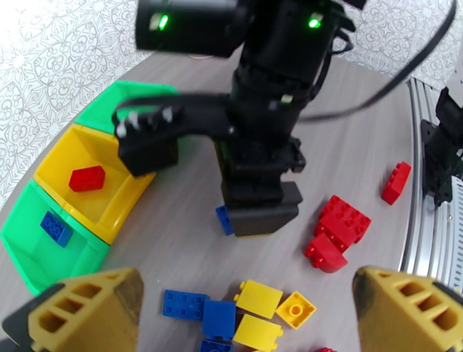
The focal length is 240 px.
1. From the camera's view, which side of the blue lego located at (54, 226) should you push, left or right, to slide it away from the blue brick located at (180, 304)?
Right.
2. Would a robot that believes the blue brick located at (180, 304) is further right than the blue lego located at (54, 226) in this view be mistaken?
No.
